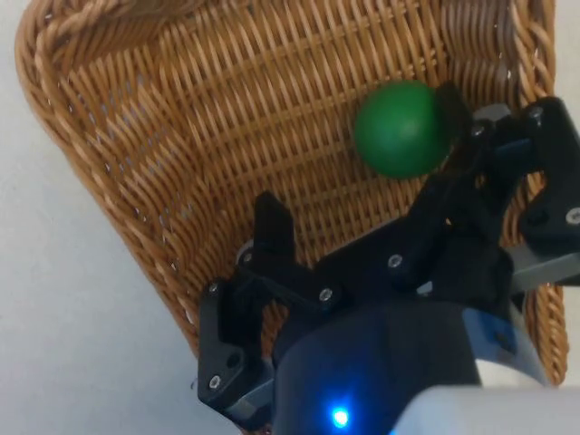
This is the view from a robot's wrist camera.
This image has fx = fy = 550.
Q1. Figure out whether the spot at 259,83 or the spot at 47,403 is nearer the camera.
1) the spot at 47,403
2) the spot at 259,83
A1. 2

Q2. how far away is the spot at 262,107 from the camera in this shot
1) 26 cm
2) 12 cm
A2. 1

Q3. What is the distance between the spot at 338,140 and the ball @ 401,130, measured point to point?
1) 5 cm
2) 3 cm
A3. 1

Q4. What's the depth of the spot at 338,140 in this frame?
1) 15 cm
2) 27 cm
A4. 2

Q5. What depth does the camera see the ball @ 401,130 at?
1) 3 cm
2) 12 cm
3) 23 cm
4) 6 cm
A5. 3

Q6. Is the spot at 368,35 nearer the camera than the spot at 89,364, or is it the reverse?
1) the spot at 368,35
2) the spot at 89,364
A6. 1

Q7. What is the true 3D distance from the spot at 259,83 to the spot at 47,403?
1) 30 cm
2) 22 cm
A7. 1

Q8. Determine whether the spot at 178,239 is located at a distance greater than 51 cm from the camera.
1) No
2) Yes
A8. 1

